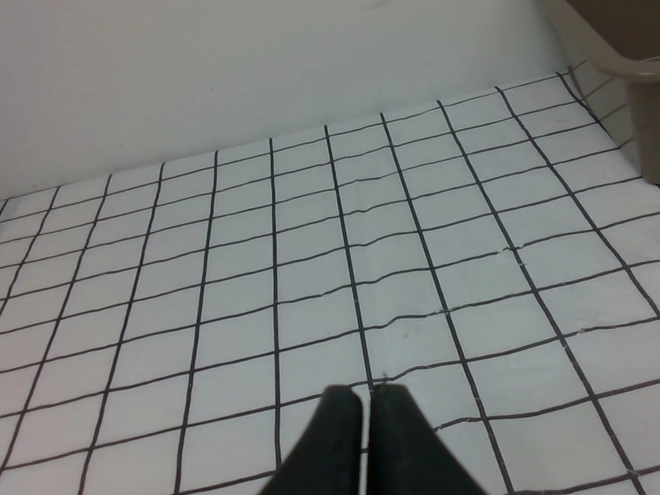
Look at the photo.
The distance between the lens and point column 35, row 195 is 61.4 cm.
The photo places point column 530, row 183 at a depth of 45.2 cm.
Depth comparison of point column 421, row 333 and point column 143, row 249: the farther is point column 143, row 249.
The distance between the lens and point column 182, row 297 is 44.2 cm.
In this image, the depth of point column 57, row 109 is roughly 58.4 cm.
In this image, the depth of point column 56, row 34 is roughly 55.0 cm.
